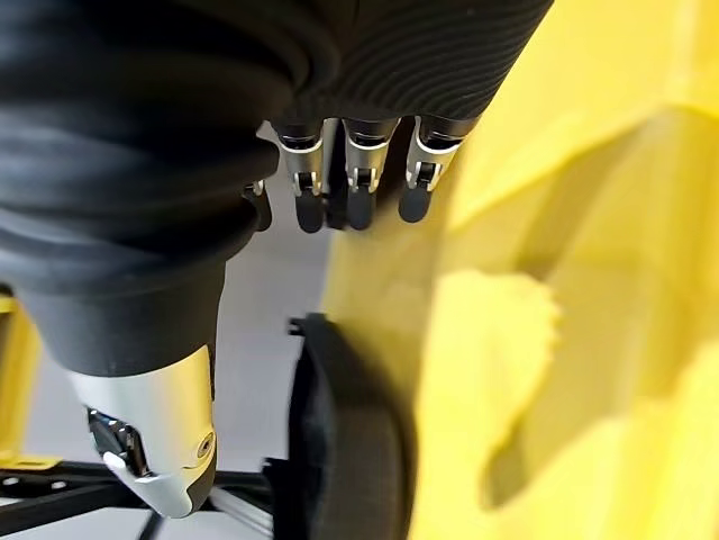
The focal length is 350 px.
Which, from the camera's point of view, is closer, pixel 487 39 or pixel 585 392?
pixel 487 39

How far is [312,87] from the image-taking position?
6.3cm

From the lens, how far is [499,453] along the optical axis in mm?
150

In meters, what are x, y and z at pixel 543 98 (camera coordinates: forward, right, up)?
(0.155, 0.087, 0.082)

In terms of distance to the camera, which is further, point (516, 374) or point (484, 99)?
point (516, 374)

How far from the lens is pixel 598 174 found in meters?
0.129

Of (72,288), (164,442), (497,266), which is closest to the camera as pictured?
(72,288)

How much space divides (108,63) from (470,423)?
6.94 inches

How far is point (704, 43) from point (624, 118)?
0.091 ft

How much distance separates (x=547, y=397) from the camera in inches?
5.26

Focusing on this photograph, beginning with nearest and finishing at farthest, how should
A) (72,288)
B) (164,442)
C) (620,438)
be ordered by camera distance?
(72,288), (164,442), (620,438)

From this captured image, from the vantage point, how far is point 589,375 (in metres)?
0.121

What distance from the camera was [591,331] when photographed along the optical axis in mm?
123

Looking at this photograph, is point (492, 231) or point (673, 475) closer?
point (673, 475)

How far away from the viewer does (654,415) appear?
10.5 centimetres

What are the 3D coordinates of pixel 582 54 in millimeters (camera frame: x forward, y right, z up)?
(141, 95, 93)

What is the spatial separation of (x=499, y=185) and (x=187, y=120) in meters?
0.160

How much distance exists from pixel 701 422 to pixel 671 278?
41 millimetres

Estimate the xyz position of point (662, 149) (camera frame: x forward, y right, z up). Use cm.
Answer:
(11.2, 10.1, 4.4)

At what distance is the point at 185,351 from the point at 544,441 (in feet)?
0.430

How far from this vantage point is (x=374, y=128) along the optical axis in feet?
0.413

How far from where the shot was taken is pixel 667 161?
4.34 inches

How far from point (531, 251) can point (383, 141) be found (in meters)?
0.077
